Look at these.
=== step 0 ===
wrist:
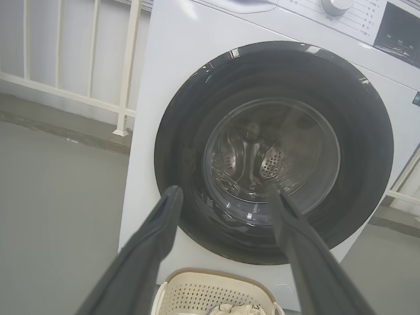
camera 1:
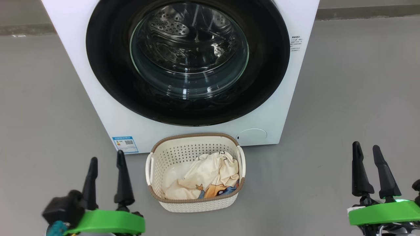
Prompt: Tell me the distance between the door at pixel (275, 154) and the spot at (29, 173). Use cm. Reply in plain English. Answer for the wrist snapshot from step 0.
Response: Close to 98.1 centimeters.

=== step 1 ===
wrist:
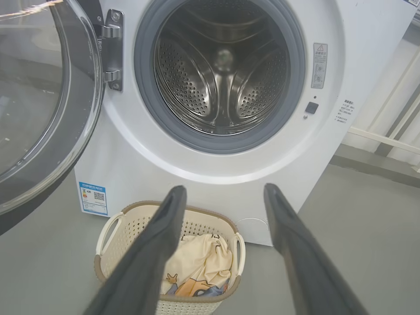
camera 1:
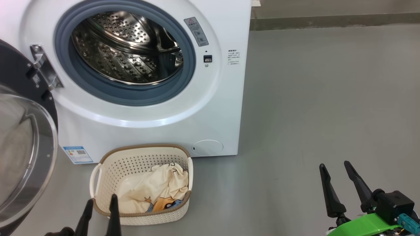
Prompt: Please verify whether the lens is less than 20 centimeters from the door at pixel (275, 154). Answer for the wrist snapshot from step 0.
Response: no

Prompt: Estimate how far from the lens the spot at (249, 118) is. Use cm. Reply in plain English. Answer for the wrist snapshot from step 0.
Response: 43.4 centimeters, roughly.

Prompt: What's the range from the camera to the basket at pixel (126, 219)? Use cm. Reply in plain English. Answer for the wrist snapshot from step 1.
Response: Maybe 52.5 centimeters.

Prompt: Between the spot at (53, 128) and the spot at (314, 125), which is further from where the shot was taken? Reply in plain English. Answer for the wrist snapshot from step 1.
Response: The spot at (314, 125) is the more distant one.

